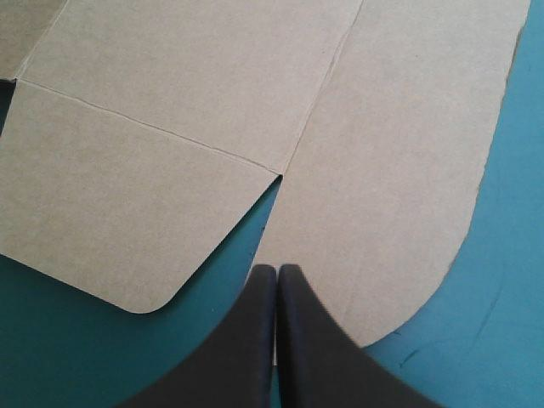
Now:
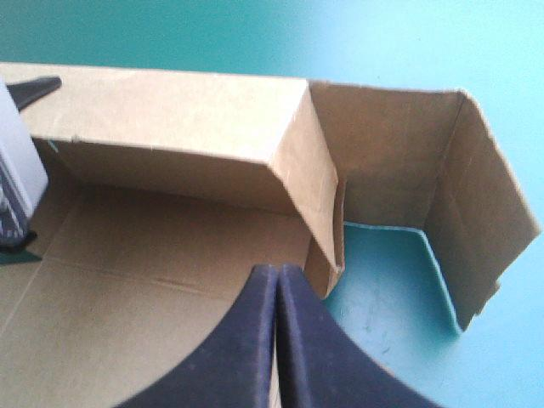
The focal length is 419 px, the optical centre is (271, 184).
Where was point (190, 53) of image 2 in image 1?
out of view
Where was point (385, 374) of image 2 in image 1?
on the gripper
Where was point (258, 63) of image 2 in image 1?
out of view
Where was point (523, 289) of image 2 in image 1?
out of view
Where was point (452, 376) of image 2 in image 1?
out of view
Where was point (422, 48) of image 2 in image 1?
out of view
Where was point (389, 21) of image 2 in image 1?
out of view
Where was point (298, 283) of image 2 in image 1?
on the gripper
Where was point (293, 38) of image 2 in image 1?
out of view
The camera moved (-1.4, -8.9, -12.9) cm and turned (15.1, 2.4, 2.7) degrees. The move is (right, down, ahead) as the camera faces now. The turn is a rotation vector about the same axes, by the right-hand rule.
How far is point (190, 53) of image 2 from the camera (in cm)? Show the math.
Match in image 1: out of view, so can't triangulate
Depth ≈ 56.6 cm
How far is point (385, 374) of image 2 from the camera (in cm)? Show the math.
Match in image 1: it moves with the camera, so can't triangulate
Depth ≈ 7.0 cm
